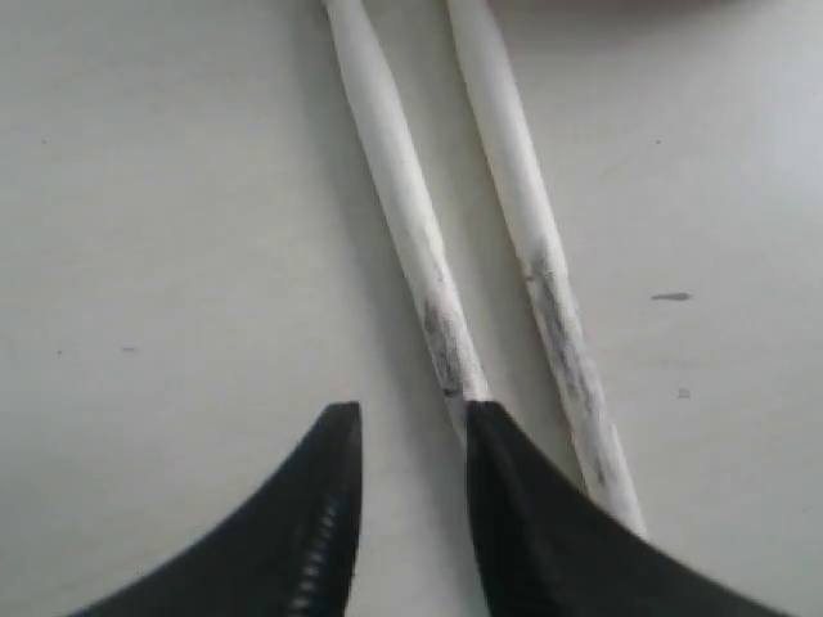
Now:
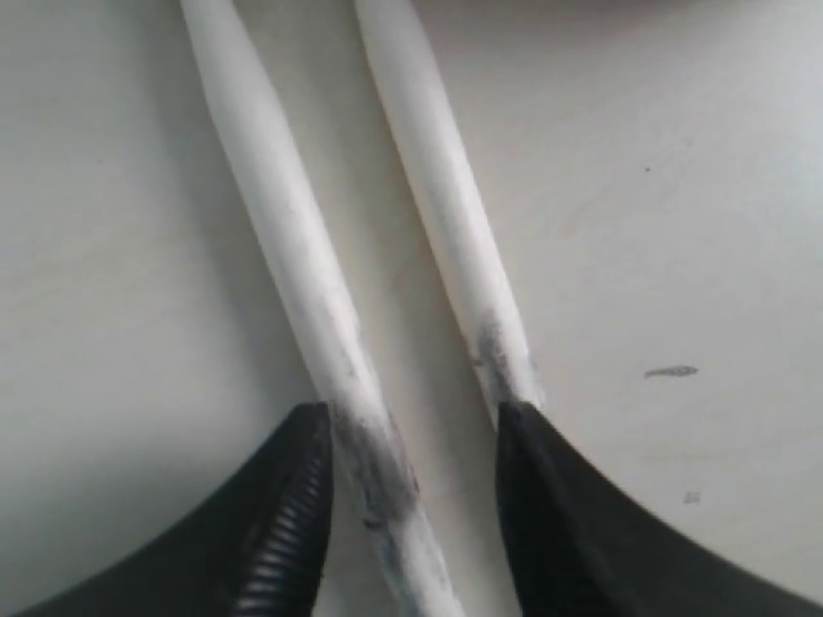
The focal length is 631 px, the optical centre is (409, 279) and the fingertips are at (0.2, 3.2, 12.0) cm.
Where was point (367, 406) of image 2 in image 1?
[450, 304]
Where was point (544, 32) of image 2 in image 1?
[589, 33]
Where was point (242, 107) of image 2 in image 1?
[368, 85]
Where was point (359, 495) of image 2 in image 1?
[441, 370]
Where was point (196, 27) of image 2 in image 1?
[336, 25]
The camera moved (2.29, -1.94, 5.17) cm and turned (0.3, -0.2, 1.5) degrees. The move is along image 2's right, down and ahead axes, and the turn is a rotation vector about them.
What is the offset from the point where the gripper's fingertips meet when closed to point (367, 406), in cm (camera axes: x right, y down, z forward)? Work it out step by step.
In image 1: (450, 304)
Lens distortion: small
With the camera's turn undone = (450, 304) rotated by (-0.3, 0.2, -1.5) degrees = (453, 306)
Shift in y = 306 - 406 = -100 px
Pixels from centre = 306 - 279 = 27 px
Depth = (focal length · move down - pixels from centre · move ahead) / shift = (631 · (-1.94) - 27 · 5.17) / (-100) = (-1224.14 - 139.59) / (-100) = -1363.73 / (-100) = 13.6 cm
Right of the camera = (x - centre x) · depth / focal length = (367 - 409) · 13.6 / 631 = -0.9 cm
Down from the camera = (y - centre y) · depth / focal length = (406 - 279) · 13.6 / 631 = 2.7 cm
Offset = (right, down, depth) - fingertips = (-0.9, 2.7, 13.6) - (0.2, 3.2, 12.0) = (-1.1, -0.5, 1.6) cm
Between the fingers? no
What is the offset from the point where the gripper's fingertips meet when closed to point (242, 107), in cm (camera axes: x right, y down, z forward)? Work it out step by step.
In image 1: (368, 85)
Lens distortion: small
With the camera's turn undone = (368, 85) rotated by (-0.3, 0.2, -1.5) degrees = (365, 90)
Shift in x = 365 - 242 = 123 px
Pixels from centre = 365 - 409 = -44 px
Depth = (focal length · move right - pixels from centre · move ahead) / shift = (631 · 2.29 - (-44) · 5.17) / 123 = (1444.99 - (-227.48)) / 123 = 1672.47 / 123 = 13.6 cm
Right of the camera = (x - centre x) · depth / focal length = (242 - 409) · 13.6 / 631 = -3.6 cm
Down from the camera = (y - centre y) · depth / focal length = (107 - 279) · 13.6 / 631 = -3.7 cm
Offset = (right, down, depth) - fingertips = (-3.6, -3.7, 13.6) - (0.2, 3.2, 12.0) = (-3.8, -6.9, 1.6) cm
Between the fingers? no
